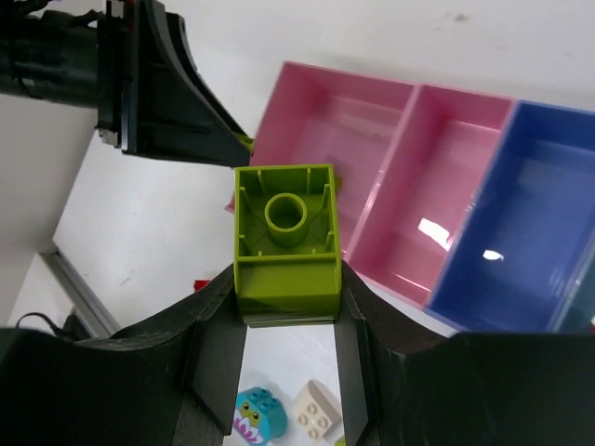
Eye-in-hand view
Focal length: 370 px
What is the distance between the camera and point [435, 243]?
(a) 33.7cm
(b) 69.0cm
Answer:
a
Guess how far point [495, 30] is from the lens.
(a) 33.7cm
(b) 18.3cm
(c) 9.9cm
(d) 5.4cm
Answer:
a
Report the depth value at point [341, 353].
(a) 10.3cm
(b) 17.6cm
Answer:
a
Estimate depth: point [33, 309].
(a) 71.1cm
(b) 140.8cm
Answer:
a
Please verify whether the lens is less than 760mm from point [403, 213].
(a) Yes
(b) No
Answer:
a
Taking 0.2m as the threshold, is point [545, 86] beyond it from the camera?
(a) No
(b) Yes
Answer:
b
